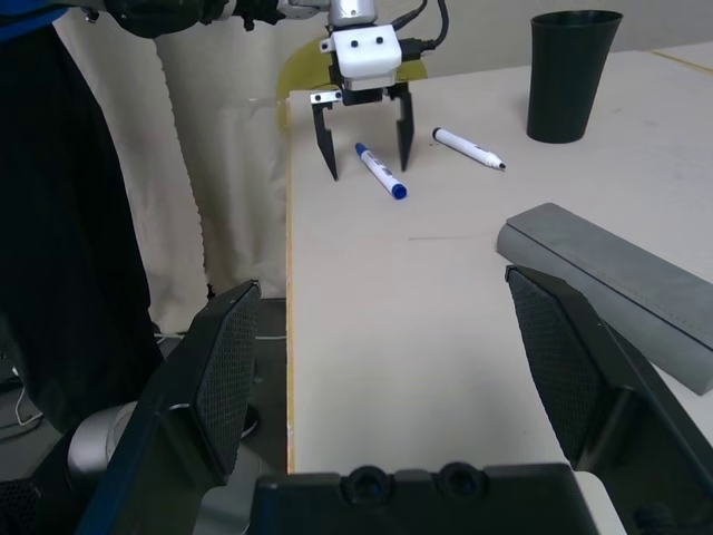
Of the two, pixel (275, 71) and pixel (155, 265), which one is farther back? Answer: pixel (155, 265)
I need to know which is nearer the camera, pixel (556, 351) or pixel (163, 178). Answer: pixel (556, 351)
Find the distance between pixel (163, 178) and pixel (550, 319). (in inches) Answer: 45.6
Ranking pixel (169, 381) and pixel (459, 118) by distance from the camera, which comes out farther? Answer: pixel (459, 118)
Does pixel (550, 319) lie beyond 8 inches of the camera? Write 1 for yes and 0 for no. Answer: 0
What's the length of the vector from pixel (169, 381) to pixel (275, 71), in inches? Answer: 42.1
